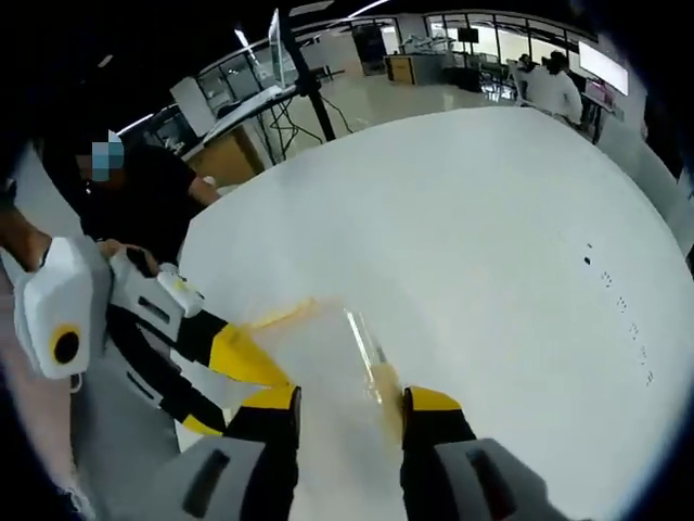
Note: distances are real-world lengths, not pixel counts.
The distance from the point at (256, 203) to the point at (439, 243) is 317 mm.
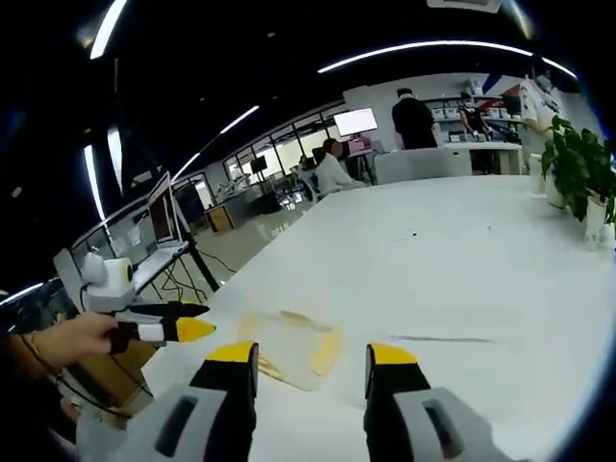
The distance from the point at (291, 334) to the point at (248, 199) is 4582 mm.
